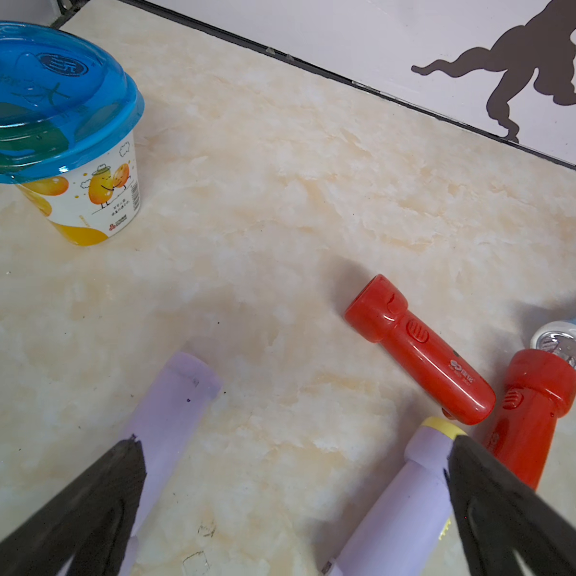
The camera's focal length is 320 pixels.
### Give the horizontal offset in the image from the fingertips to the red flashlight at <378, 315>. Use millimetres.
65mm right

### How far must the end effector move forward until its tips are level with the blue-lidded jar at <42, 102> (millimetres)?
128mm

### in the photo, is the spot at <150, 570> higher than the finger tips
no

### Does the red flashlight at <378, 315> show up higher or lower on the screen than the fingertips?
higher

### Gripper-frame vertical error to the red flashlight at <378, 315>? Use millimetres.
42mm down

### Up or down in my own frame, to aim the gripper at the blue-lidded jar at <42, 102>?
up

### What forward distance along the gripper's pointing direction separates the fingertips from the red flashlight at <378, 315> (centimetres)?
13.7cm

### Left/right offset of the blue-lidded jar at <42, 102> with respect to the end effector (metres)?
0.131m left

